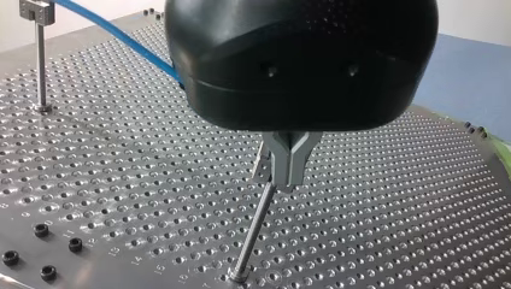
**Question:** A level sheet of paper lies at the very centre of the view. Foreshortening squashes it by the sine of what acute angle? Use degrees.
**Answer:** approximately 30°

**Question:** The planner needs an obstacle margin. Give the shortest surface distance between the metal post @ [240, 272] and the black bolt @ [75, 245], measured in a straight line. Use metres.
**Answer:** approximately 0.118 m

